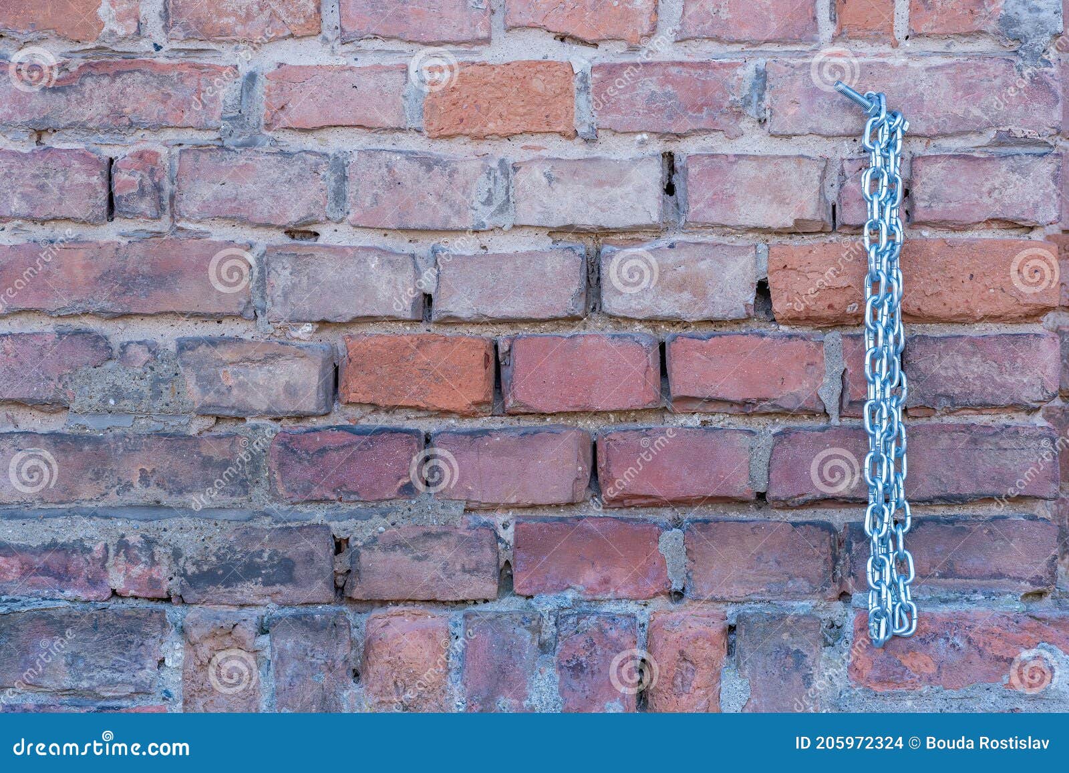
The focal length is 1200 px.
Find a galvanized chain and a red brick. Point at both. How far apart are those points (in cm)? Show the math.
Galvanized chain: at (886, 377), depth ~ 97.9 cm
Red brick: at (919, 96), depth ~ 102.9 cm
Offset in the image plane ~ 24.4 cm
Depth offset = 102.9 - 97.9 = 5.0 cm
Total distance = sqrt(offset in the image plane**2 + depth offset**2) = sqrt(24.4**2 + 5.0**2) = 24.9 cm
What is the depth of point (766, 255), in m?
1.038
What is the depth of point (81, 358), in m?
1.046
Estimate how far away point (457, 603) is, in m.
1.048
